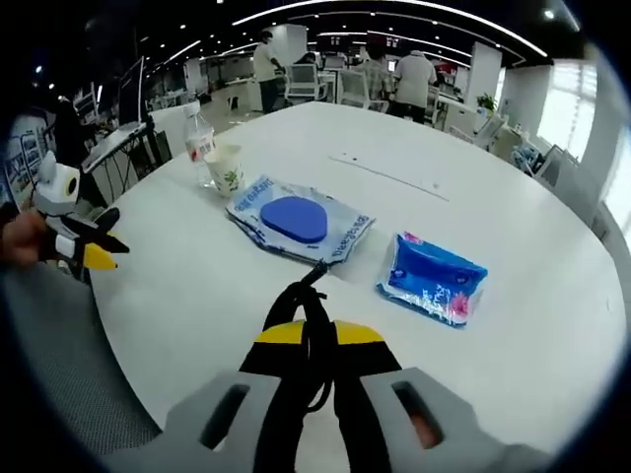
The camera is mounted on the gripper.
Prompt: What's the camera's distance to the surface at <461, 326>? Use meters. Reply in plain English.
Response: The depth of the surface at <461, 326> is 0.190 m.

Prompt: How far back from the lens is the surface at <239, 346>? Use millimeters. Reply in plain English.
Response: The distance between the lens and the surface at <239, 346> is 183 mm.

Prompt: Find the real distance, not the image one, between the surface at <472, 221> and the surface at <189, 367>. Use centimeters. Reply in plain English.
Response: In the real scene, the surface at <472, 221> and the surface at <189, 367> are separated by 49.1 cm, point to point.

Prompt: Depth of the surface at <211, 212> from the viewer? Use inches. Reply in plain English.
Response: Relative to the camera, the surface at <211, 212> sits at a depth of 12.9 in.

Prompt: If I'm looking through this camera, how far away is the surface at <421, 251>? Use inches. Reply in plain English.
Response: The depth of the surface at <421, 251> is 8.8 in.

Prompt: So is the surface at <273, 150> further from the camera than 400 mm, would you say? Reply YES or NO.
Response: YES

